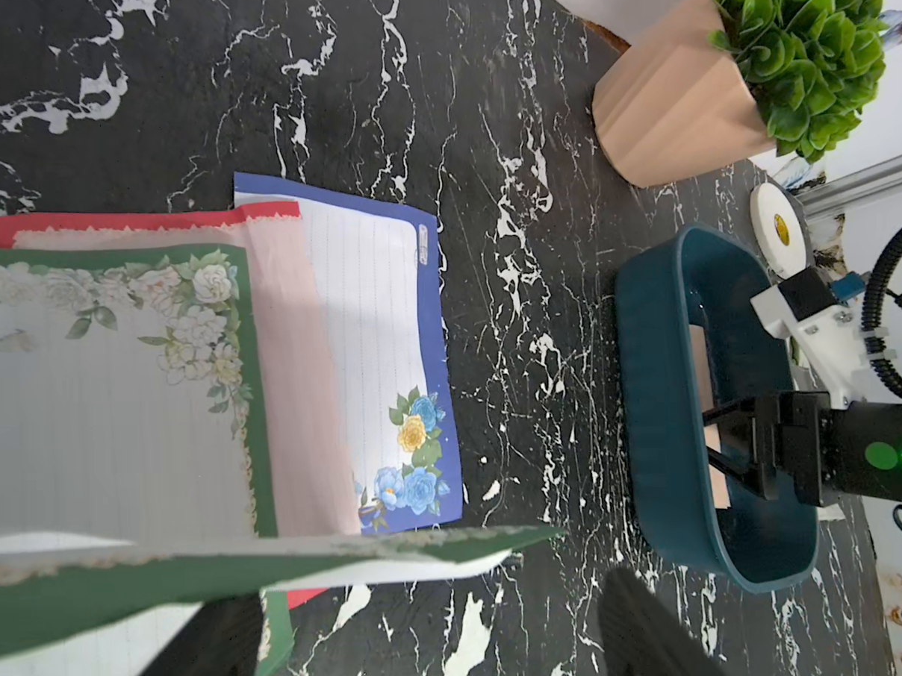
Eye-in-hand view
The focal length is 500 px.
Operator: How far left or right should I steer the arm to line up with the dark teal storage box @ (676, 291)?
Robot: I'd say 16.7 centimetres right.
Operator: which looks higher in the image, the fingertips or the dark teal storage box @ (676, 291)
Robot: The dark teal storage box @ (676, 291) is higher in the image.
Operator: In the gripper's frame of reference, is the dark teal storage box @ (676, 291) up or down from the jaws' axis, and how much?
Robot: The gripper should go 5.5 centimetres down.
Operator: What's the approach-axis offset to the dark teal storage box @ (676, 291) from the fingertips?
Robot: 25.2 centimetres ahead.
